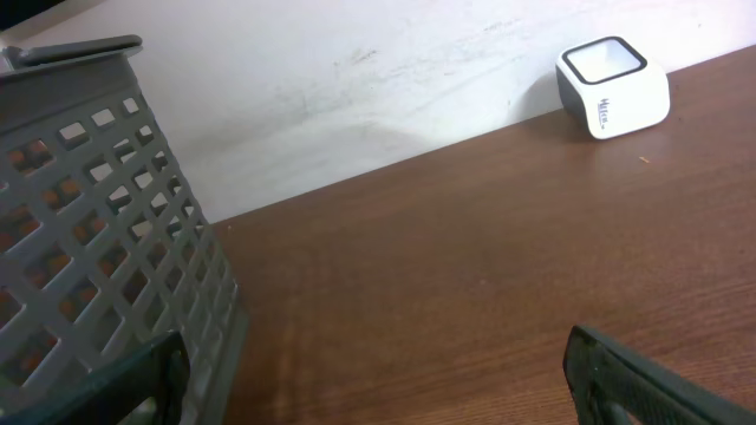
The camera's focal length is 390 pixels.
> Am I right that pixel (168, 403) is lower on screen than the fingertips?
Yes.
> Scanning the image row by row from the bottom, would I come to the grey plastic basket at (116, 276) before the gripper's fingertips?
No.
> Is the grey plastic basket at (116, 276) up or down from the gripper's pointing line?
Go down.
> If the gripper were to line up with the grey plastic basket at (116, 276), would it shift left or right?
My answer: left.
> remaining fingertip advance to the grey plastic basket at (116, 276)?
124 millimeters more.
